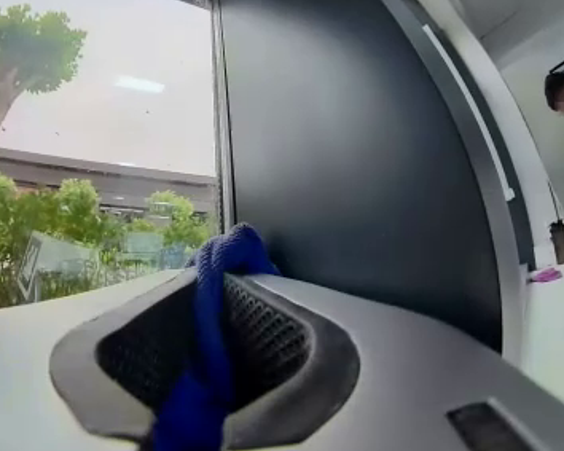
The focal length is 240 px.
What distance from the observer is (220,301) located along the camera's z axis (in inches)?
4.24

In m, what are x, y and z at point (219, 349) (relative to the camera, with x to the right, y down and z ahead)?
(-0.025, 0.057, 0.108)

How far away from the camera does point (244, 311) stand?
0.324 feet

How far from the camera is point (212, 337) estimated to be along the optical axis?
0.106m

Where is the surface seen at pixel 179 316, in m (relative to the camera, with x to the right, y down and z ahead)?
(-0.039, 0.038, 0.093)

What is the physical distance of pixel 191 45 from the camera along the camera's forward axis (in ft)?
0.562

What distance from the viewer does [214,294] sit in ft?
0.350

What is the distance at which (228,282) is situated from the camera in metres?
0.106

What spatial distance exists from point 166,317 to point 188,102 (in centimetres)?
16.5

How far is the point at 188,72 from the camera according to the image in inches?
6.71

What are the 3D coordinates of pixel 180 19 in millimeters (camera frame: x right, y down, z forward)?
(-90, -200, 165)

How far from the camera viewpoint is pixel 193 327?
0.341ft

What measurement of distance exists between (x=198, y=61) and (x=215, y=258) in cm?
18.1

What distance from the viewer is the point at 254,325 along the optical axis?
3.78 inches

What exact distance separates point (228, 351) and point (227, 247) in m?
0.048
